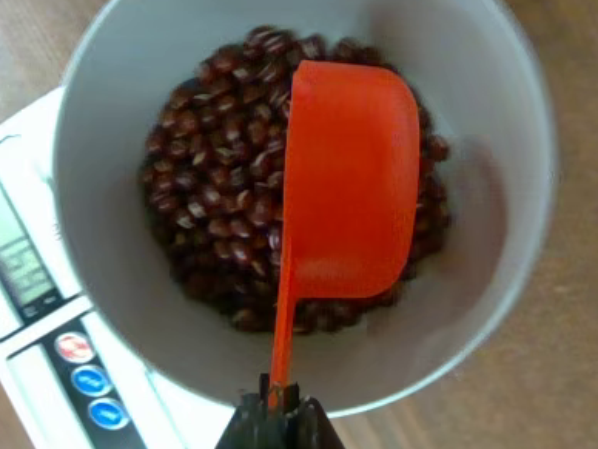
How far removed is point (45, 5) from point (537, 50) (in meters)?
0.205

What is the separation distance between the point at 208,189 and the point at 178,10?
4.9cm

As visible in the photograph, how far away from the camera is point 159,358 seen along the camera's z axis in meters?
0.123

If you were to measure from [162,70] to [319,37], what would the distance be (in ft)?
0.162

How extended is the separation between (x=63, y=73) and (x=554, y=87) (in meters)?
0.201

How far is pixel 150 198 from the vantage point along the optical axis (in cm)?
15.0

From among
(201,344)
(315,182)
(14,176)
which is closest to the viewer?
(315,182)

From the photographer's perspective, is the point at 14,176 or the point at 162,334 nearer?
the point at 162,334

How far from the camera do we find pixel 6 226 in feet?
0.637

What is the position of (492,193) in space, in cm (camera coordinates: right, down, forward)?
(5.1, -0.8, 13.2)

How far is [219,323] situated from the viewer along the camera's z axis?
0.493ft

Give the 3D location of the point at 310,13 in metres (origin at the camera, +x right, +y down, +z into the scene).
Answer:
(0.003, -0.062, 0.148)

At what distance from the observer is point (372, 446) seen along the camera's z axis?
200 millimetres

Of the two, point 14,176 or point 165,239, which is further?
point 14,176

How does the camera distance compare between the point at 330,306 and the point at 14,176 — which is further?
the point at 14,176

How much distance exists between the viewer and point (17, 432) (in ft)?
0.697

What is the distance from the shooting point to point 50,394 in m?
0.194

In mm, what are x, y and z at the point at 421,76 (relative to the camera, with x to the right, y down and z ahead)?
(36, -43, 148)

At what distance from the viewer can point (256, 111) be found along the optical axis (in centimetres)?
15.1

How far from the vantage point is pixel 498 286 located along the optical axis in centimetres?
11.9

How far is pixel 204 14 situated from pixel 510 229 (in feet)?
0.327

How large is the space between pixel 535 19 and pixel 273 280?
148 millimetres

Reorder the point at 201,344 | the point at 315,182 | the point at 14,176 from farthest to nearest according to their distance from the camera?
the point at 14,176 > the point at 201,344 > the point at 315,182
